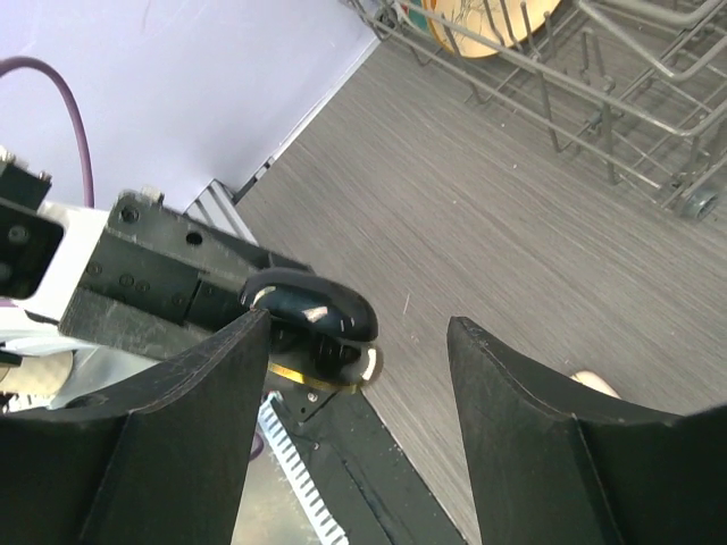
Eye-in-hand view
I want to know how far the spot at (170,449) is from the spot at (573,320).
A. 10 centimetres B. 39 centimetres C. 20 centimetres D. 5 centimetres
B

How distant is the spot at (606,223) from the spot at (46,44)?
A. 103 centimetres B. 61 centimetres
B

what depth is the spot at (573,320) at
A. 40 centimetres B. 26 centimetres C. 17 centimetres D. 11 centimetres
A

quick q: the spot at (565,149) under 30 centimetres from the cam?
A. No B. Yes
A

